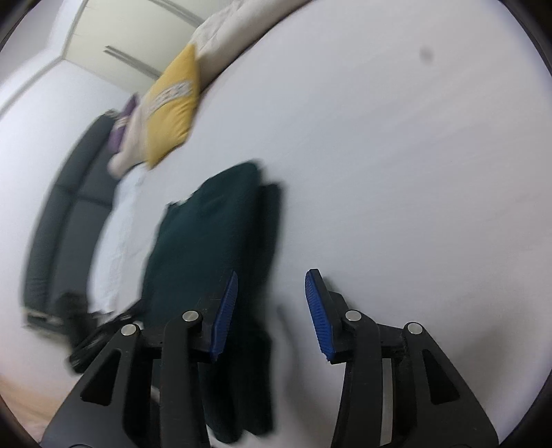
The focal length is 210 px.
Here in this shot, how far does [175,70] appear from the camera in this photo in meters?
0.573

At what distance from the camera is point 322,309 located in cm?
8.3

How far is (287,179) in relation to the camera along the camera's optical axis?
7.35 inches

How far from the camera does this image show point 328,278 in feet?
0.422

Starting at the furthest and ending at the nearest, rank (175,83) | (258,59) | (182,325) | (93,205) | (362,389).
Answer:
(93,205) → (175,83) → (258,59) → (182,325) → (362,389)

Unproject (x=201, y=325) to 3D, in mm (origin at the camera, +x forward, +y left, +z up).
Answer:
(73, 27, -40)

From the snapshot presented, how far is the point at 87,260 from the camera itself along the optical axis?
1.062 metres

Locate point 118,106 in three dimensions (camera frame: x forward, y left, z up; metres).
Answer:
(1.650, 1.669, 1.271)

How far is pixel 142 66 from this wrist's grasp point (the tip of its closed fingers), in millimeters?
2670

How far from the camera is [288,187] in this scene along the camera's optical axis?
7.22 inches

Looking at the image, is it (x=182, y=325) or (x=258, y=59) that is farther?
(x=258, y=59)

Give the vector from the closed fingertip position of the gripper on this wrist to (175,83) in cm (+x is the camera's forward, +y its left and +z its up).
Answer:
(45.3, 33.7, 52.7)

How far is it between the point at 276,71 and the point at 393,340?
0.385 metres

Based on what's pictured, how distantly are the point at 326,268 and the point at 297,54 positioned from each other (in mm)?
337

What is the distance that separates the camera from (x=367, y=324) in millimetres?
68

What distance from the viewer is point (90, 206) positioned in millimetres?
1199

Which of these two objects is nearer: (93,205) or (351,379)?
(351,379)

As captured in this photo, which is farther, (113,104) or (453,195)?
(113,104)

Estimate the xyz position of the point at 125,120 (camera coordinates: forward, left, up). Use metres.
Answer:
(0.999, 0.904, 0.638)

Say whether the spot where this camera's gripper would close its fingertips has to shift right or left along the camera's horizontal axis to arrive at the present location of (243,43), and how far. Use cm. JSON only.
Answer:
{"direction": "left", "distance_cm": 8.9}

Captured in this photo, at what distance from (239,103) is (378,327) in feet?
1.284

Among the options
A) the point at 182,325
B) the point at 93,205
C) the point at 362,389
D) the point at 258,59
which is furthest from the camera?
the point at 93,205

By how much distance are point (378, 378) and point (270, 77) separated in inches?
15.43

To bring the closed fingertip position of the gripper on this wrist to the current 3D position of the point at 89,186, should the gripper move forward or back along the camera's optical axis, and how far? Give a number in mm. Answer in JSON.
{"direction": "forward", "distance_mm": 1095}

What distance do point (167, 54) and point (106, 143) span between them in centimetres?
111.3

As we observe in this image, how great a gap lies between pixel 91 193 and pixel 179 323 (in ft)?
5.915

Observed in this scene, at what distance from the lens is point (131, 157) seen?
0.981 metres
